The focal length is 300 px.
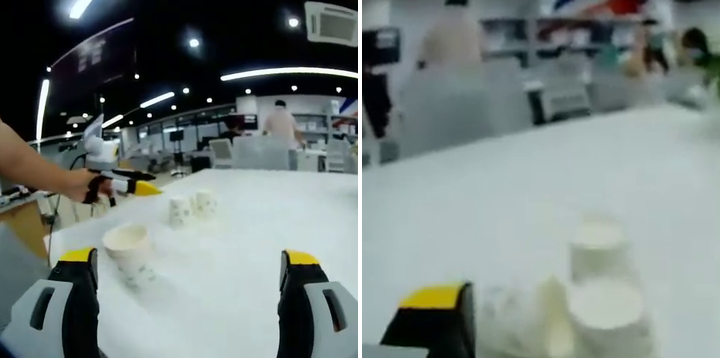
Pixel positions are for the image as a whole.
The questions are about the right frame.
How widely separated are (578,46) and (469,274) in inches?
216.18

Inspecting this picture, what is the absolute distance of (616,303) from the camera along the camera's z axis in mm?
173

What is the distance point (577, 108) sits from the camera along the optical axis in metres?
2.879

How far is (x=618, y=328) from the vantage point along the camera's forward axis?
15.6 cm

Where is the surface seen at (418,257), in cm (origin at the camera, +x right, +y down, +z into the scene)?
(-18.2, 11.1, 39.9)

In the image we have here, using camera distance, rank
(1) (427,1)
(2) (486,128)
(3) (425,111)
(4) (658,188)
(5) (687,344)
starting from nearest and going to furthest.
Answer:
(5) (687,344)
(4) (658,188)
(3) (425,111)
(2) (486,128)
(1) (427,1)

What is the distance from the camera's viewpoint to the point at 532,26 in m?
4.804

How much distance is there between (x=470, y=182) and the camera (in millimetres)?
643

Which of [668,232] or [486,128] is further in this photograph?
[486,128]

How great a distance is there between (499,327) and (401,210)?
419mm

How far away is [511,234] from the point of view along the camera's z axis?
43.0cm

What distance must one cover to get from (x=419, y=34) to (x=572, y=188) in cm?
478.7

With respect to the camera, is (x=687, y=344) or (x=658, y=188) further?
(x=658, y=188)

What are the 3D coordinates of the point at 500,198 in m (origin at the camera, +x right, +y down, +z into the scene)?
(-0.075, 0.035, 0.552)

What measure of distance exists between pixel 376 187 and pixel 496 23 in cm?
469.3

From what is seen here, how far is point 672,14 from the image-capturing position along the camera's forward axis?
561.7 centimetres

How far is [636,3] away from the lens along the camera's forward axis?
17.424 feet
